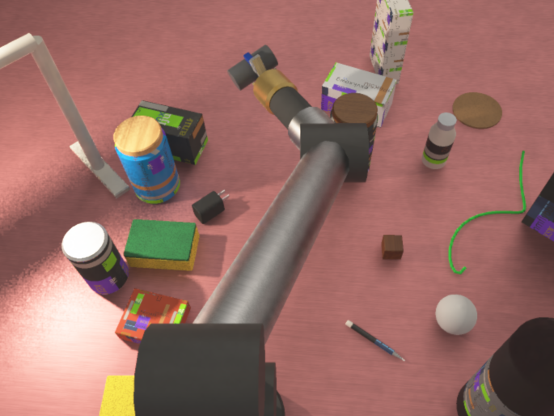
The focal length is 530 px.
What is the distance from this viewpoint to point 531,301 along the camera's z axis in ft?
2.699

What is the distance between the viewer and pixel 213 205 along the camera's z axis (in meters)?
0.899

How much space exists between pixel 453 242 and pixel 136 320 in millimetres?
521

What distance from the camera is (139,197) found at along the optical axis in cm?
94.3

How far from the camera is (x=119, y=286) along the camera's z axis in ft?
2.787

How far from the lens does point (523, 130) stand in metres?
1.009

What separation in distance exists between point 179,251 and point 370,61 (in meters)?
0.592

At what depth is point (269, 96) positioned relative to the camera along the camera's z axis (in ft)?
2.604

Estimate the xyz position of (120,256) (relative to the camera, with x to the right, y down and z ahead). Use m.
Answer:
(-0.244, 0.076, 0.830)

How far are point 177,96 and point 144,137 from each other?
0.280 m

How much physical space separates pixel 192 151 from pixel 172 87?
221 millimetres

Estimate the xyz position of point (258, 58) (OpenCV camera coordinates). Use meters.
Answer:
(-0.028, -0.225, 0.799)

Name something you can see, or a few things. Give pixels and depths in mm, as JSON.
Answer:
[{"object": "charger", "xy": [209, 206], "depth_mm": 897}, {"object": "box", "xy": [178, 129], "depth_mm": 941}, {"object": "jar", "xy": [146, 159], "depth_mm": 840}]

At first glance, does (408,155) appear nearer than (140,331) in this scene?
No

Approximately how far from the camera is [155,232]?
0.868m

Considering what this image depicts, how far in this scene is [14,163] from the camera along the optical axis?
101.1 cm

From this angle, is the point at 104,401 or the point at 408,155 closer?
the point at 104,401
